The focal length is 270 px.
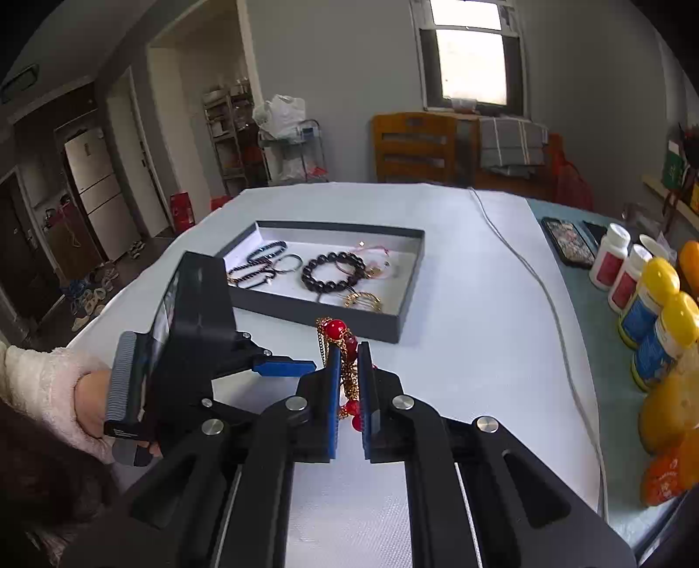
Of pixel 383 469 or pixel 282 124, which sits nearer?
pixel 383 469

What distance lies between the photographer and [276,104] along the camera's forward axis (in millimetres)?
1026

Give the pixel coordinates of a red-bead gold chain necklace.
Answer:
[339, 332]

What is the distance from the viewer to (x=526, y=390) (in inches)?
7.69

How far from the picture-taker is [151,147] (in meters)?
1.797

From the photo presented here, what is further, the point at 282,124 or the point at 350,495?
the point at 282,124

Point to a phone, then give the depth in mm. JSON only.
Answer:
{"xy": [566, 238], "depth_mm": 354}

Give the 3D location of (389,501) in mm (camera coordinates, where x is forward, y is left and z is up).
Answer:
(148, -32, -156)

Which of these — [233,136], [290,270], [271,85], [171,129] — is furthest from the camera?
[233,136]

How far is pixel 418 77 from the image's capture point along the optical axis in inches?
36.91

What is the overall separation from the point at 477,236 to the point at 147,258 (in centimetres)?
298.1

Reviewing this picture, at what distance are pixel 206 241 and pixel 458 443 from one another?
0.586 metres

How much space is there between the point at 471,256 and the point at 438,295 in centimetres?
10.3

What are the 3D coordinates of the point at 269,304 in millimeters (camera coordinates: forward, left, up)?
(301, 89, -20)

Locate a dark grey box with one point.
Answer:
(409, 280)

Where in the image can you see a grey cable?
(524, 262)

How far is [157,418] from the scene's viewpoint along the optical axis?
10.2cm

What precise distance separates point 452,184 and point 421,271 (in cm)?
96.2

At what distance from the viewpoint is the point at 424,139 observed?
3.569 feet

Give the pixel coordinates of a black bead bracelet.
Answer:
[334, 273]

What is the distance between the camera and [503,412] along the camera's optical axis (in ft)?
0.610

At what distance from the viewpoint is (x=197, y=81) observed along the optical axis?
169.0cm
